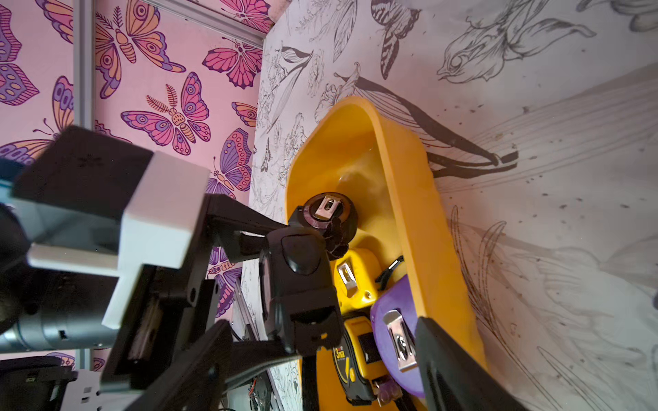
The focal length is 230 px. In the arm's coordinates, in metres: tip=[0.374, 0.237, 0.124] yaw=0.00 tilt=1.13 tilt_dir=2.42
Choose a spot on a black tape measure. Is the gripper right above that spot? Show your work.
Black tape measure: pixel (303, 256)
Spot straight below the gripper: (463, 302)
Offset right in the image ≈ -0.028 m
Offset up in the image ≈ 0.028 m
Image right, in the arm's axes = (cos(yaw), sin(yaw)) = (cos(0.00), sin(0.00)) = (1.000, 0.000)
Image up, in the arm's axes = (-sin(yaw), cos(yaw)) = (0.000, 1.000)
Move = offset right * image right + offset up * image up = -0.028 * (1.000, 0.000) + 0.028 * (0.000, 1.000) = (-0.028, 0.028) m
Target = tip + move = (0.374, 0.237) + (-0.028, 0.028) = (0.346, 0.265) m
Length of the move = sqrt((-0.028)^2 + 0.028^2) = 0.040 m
Lined up (within 0.02 m)? 0.040 >= 0.02, so no
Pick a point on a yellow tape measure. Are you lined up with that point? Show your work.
Yellow tape measure: pixel (355, 273)
Spot straight below the gripper: (463, 302)
Offset right in the image ≈ -0.089 m
Offset up in the image ≈ 0.009 m
Image right, in the arm's axes = (cos(yaw), sin(yaw)) = (cos(0.00), sin(0.00)) = (1.000, 0.000)
Image up, in the arm's axes = (-sin(yaw), cos(yaw)) = (0.000, 1.000)
Move = offset right * image right + offset up * image up = -0.089 * (1.000, 0.000) + 0.009 * (0.000, 1.000) = (-0.089, 0.009) m
Target = tip + move = (0.374, 0.237) + (-0.089, 0.009) = (0.285, 0.246) m
Length of the move = sqrt((-0.089)^2 + 0.009^2) = 0.089 m
Lined up (within 0.02 m)? 0.089 >= 0.02, so no
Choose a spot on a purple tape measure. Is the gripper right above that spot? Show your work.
Purple tape measure: pixel (385, 302)
Spot straight below the gripper: (463, 302)
Offset right in the image ≈ -0.047 m
Offset up in the image ≈ -0.007 m
Image right, in the arm's axes = (cos(yaw), sin(yaw)) = (cos(0.00), sin(0.00)) = (1.000, 0.000)
Image up, in the arm's axes = (-sin(yaw), cos(yaw)) = (0.000, 1.000)
Move = offset right * image right + offset up * image up = -0.047 * (1.000, 0.000) + (-0.007) * (0.000, 1.000) = (-0.047, -0.007) m
Target = tip + move = (0.374, 0.237) + (-0.047, -0.007) = (0.327, 0.230) m
Length of the move = sqrt((-0.047)^2 + (-0.007)^2) = 0.048 m
Lined up (within 0.02 m)? 0.048 >= 0.02, so no
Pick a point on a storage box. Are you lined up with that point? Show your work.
Storage box: pixel (409, 213)
Spot straight below the gripper: (463, 302)
Offset right in the image ≈ 0.001 m
Offset up in the image ≈ 0.050 m
Image right, in the arm's axes = (cos(yaw), sin(yaw)) = (cos(0.00), sin(0.00)) = (1.000, 0.000)
Image up, in the arm's axes = (-sin(yaw), cos(yaw)) = (0.000, 1.000)
Move = offset right * image right + offset up * image up = 0.001 * (1.000, 0.000) + 0.050 * (0.000, 1.000) = (0.001, 0.050) m
Target = tip + move = (0.374, 0.237) + (0.001, 0.050) = (0.375, 0.287) m
Length of the move = sqrt(0.001^2 + 0.050^2) = 0.050 m
Lined up (within 0.02 m)? 0.050 >= 0.02, so no
